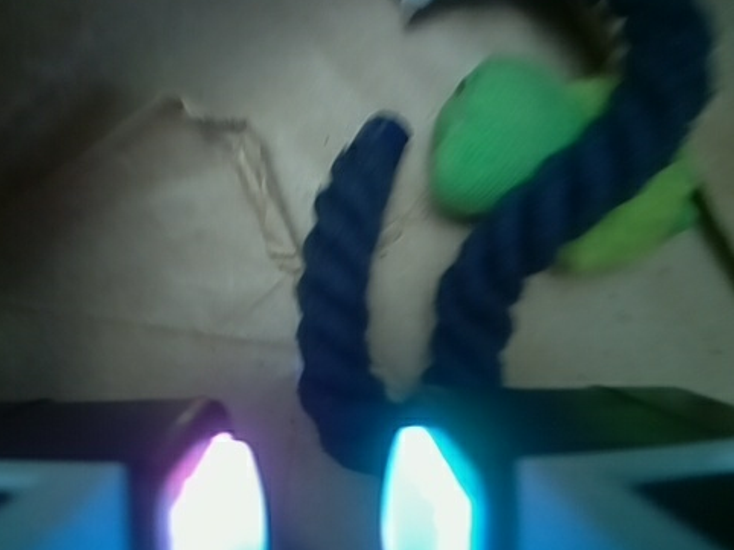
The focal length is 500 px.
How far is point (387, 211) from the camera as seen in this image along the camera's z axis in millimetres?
133

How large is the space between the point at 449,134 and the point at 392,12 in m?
0.045

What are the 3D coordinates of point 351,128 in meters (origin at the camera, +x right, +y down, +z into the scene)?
(-0.004, -0.039, 0.133)

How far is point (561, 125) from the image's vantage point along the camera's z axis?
0.375ft

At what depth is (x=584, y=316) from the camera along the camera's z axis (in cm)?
14.2

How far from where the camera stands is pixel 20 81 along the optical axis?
0.347ft

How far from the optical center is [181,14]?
0.396ft

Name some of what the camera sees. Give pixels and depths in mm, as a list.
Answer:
- paper bag [73,230]: 125 mm

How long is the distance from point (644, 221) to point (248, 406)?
105 millimetres

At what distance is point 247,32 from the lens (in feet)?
0.424

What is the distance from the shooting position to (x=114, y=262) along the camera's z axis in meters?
0.126

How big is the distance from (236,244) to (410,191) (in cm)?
4.8

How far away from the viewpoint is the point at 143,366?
0.127m

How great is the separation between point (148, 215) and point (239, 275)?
0.095 ft

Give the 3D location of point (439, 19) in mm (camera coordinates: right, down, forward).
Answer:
(20, -70, 136)
